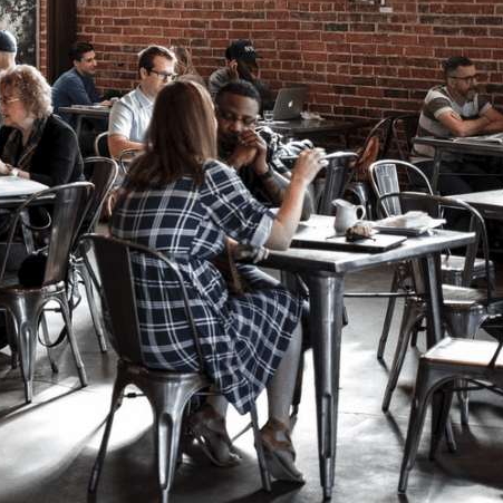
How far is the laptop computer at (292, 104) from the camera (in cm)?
855.5
